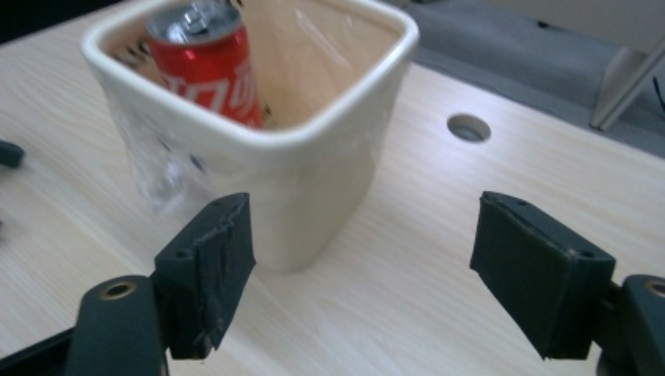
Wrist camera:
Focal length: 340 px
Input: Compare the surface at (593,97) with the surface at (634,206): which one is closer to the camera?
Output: the surface at (634,206)
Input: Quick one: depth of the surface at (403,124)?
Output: 38.1 cm
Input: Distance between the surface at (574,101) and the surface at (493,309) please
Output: 169.6 cm
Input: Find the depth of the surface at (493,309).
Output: 25.5 cm
